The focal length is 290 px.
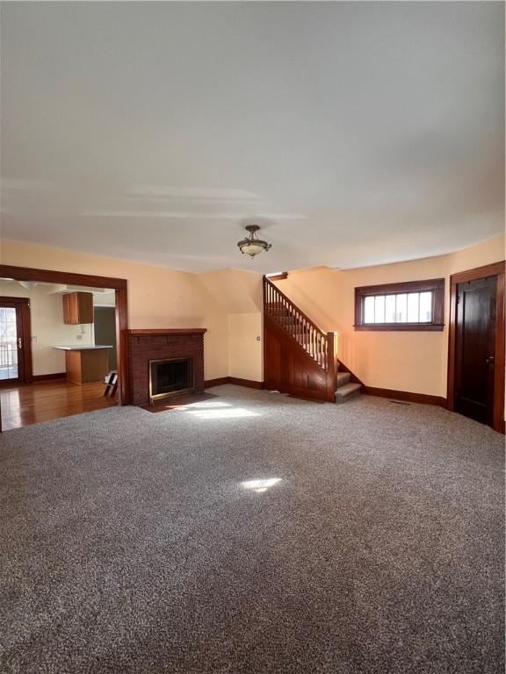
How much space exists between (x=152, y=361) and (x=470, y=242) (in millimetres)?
5579

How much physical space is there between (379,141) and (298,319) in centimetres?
441

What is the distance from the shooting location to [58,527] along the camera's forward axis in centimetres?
211

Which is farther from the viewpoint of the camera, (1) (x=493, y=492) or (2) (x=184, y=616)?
(1) (x=493, y=492)

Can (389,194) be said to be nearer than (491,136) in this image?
No

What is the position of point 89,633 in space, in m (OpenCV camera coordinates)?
(-0.78, 1.41, 1.38)

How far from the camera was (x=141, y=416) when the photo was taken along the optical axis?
15.5 ft

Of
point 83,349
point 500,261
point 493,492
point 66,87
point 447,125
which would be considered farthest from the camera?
point 83,349

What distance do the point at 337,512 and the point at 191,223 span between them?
10.3 feet

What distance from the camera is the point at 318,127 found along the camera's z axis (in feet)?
5.64

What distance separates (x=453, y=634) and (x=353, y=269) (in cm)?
558

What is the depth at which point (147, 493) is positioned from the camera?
8.34ft

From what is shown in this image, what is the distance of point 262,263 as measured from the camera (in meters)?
5.35

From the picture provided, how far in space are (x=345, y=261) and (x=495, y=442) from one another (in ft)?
11.2

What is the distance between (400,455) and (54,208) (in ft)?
14.6

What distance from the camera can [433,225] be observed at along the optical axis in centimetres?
339

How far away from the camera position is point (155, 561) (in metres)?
1.81

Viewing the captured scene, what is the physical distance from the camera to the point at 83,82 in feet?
4.58

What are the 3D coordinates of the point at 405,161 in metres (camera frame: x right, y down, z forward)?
(1.09, -1.25, 2.07)

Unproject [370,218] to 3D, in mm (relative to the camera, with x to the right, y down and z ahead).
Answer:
(1274, -1284, 3158)

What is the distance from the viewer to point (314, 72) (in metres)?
1.35

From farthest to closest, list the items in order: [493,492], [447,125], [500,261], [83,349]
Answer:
1. [83,349]
2. [500,261]
3. [493,492]
4. [447,125]

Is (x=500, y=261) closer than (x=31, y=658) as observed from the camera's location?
No
